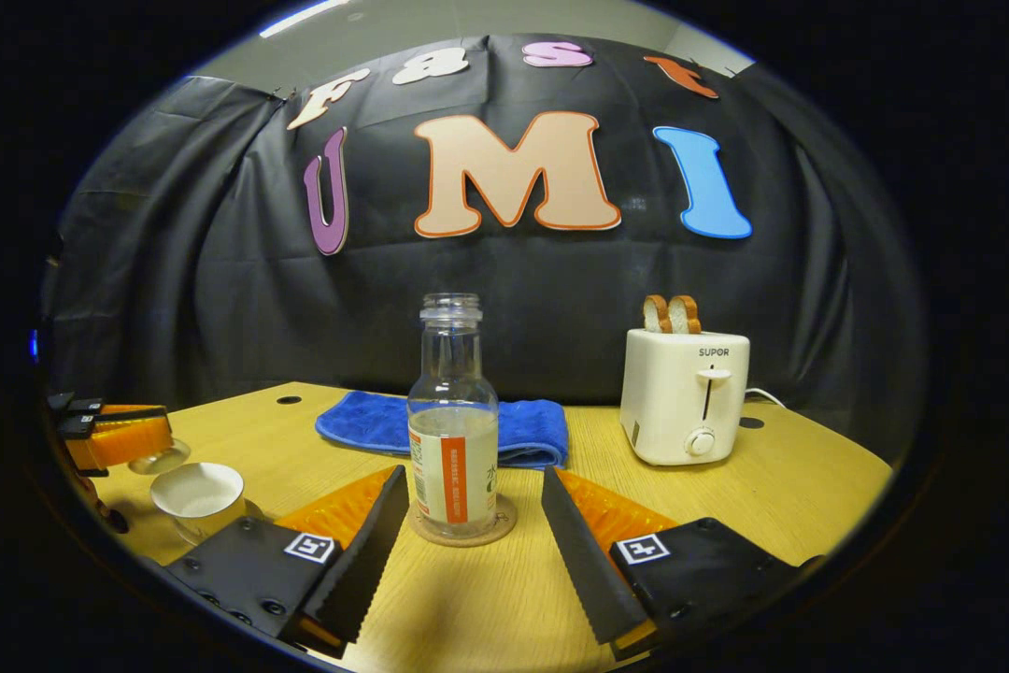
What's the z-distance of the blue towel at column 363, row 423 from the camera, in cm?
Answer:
36.4 centimeters
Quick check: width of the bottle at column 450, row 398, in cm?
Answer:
5.4 centimeters
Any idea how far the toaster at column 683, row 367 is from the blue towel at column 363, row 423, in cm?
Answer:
38.2 centimeters
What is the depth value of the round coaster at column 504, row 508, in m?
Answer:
0.216 meters
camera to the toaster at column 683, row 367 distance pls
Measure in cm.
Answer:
23.5 centimeters
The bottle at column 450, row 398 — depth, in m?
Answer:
0.168 meters
